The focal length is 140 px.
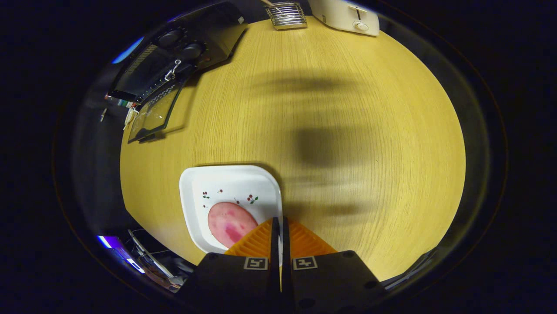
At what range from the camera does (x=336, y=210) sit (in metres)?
0.137

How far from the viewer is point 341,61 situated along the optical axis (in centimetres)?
15.4

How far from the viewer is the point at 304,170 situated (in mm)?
150

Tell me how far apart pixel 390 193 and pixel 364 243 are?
0.079 m

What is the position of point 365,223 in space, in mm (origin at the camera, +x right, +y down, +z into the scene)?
(99, 88, 128)

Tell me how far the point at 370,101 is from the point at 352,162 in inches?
3.82

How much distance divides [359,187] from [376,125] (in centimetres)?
8.8

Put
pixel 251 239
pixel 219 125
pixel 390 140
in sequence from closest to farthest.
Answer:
pixel 251 239, pixel 390 140, pixel 219 125

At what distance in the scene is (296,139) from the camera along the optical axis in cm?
15.6

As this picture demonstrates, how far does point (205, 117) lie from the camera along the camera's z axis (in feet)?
0.627

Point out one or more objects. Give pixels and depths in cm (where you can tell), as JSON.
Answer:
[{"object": "white square plate", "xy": [197, 192], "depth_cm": 17.1}, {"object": "black toaster oven", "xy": [174, 51]}, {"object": "wooden table", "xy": [348, 96], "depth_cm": 14.7}, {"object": "metal wire rack", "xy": [286, 15]}, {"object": "white toaster", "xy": [346, 16]}]

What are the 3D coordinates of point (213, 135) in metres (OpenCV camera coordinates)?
(-0.099, -0.039, 0.182)

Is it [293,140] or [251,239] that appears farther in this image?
[293,140]

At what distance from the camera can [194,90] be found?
0.210 meters

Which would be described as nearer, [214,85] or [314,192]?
[314,192]

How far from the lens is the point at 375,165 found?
0.446 ft

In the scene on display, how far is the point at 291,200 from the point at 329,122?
110 mm

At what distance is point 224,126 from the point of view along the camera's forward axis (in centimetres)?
17.9
